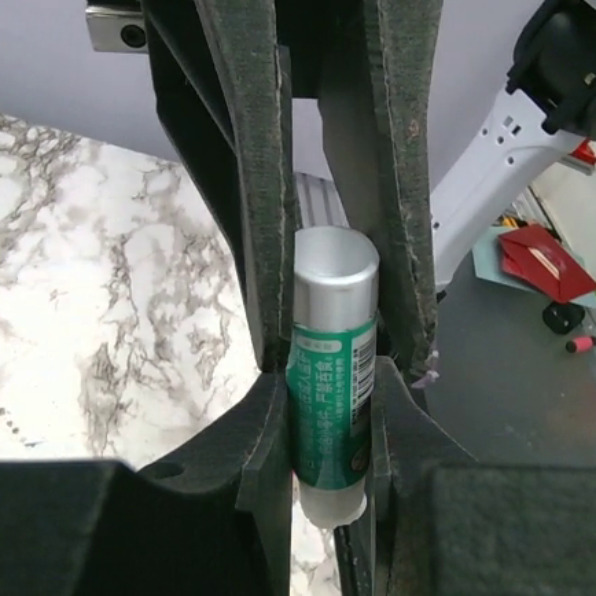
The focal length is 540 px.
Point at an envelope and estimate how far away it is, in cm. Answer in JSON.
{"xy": [534, 258], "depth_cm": 92.4}
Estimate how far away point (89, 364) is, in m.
0.474
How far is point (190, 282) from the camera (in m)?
0.588
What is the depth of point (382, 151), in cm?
9.0
